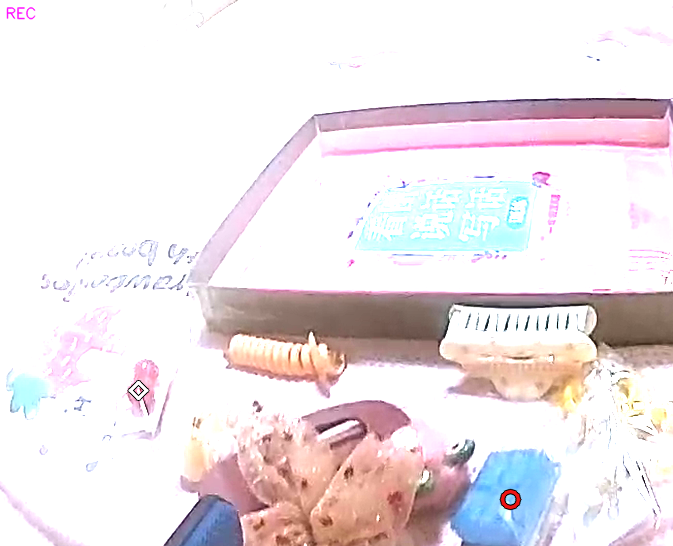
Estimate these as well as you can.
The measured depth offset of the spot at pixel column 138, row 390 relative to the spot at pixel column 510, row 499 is 133 mm.
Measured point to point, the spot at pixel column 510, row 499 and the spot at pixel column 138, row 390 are 229 mm apart.
